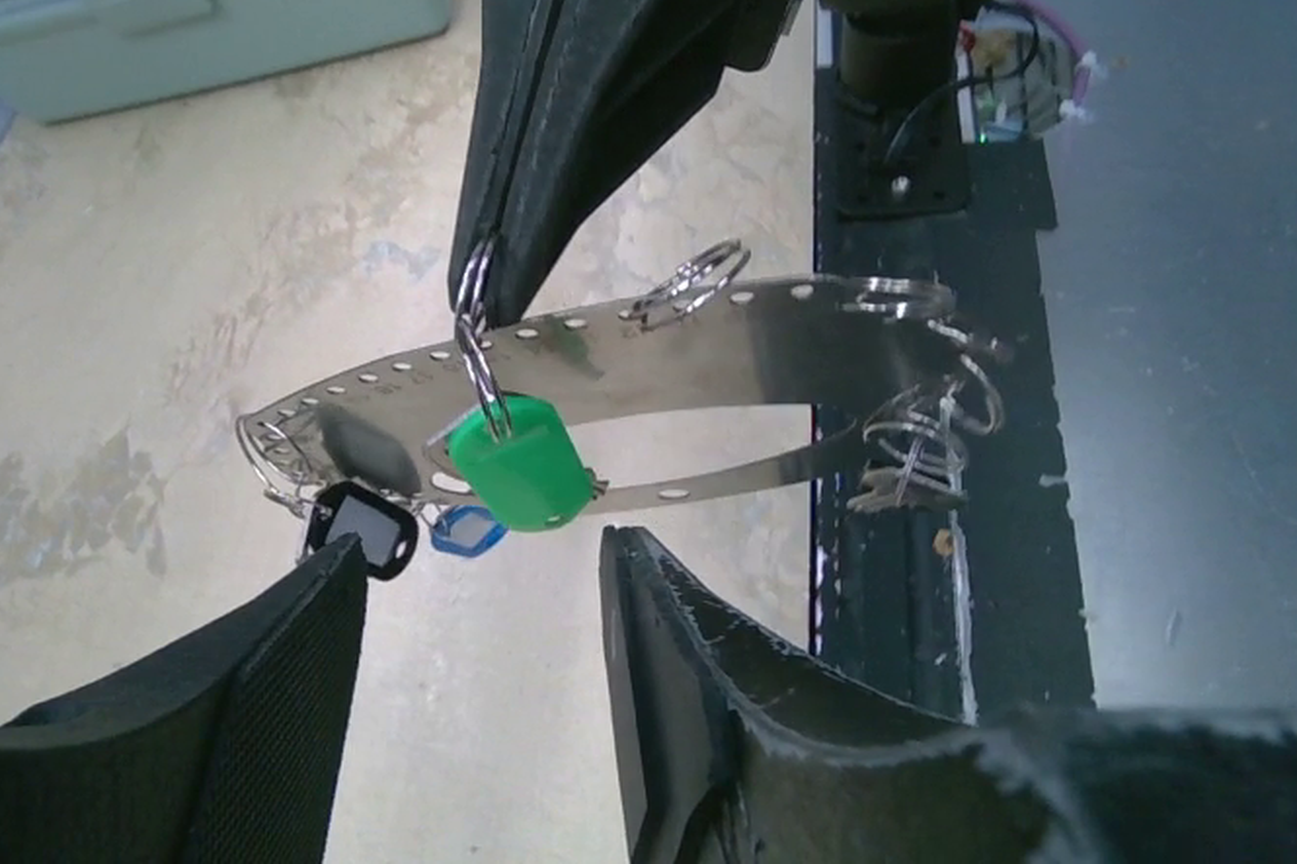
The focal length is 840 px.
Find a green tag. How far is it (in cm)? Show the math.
Pixel: (523, 472)
Edge pixels: (474, 494), (568, 438)
Size in pixels = √((568 − 474)² + (494 − 438)²) = 109 px
Physical size ≈ 2.1 cm
Depth = focal length × physical size / size in pixels = 840 × 2.1 / 109 = 16.2 cm
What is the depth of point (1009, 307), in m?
0.43
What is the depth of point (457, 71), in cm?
63.4
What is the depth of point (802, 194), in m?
0.50
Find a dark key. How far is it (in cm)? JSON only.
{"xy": [385, 533], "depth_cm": 17.0}
